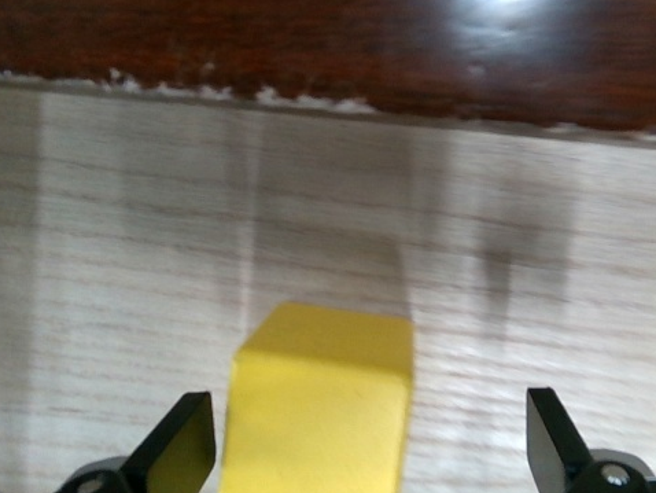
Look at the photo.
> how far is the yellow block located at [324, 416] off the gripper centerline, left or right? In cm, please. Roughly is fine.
left by 1cm
